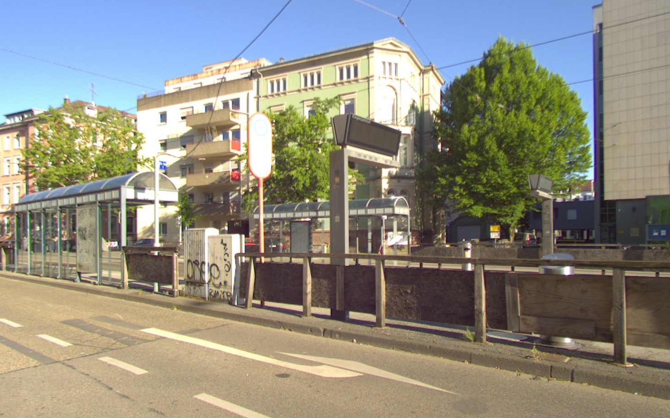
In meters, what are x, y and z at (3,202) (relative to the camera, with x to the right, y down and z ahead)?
(-43.48, -0.81, 57.08)

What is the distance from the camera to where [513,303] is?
5400 millimetres

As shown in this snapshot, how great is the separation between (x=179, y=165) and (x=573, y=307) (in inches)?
1714

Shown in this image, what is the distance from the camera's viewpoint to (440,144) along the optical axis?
39.7 meters

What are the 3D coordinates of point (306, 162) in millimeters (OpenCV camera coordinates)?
(-1925, -2976, 30470)

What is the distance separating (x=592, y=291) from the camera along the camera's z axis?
4918 mm

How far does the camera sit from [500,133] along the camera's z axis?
1165 inches

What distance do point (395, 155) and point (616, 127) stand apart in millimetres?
33243

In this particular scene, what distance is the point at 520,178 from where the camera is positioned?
100 ft

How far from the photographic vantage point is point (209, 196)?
44.3 metres

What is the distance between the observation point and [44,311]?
8.59m

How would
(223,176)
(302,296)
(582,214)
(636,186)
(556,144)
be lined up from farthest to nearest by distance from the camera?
1. (582,214)
2. (223,176)
3. (636,186)
4. (556,144)
5. (302,296)

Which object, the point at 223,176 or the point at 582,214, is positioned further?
the point at 582,214

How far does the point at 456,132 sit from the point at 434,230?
990 cm

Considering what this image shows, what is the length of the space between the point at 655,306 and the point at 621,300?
0.28 metres

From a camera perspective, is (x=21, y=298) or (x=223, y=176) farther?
(x=223, y=176)

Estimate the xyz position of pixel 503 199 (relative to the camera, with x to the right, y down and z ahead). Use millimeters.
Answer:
(10857, -575, 30076)

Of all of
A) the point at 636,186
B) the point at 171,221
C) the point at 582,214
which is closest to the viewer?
the point at 636,186

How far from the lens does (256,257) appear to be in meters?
8.28

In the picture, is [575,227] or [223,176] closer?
[223,176]

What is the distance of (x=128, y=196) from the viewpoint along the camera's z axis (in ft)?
37.2

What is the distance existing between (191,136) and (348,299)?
40.6 meters

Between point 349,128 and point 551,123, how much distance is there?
2599cm
